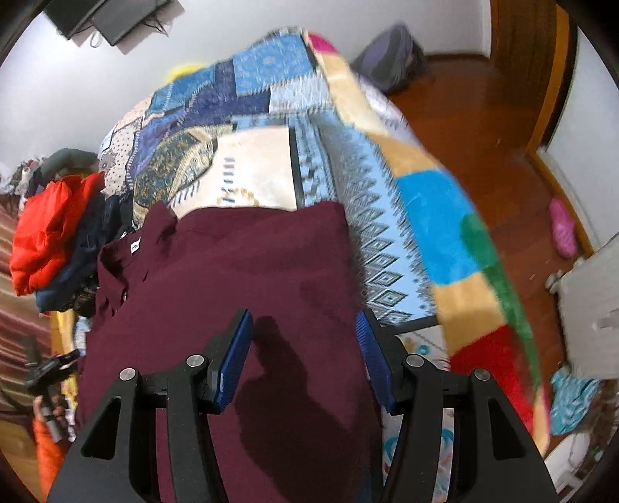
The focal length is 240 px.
Between the maroon button shirt at <240, 279> and the point at <209, 226>, which is at greater depth?
Answer: the point at <209, 226>
Which is nearest the camera out of the point at <187, 365> and the patterned bedspread at <391, 240>?
Answer: the point at <187, 365>
Under 16 inches from the camera, the point at <164, 105>? Yes or no?
Answer: no
Work out how far the patterned bedspread at <391, 240> is from the maroon button shirt at <240, 279>.
Answer: 4.4 inches
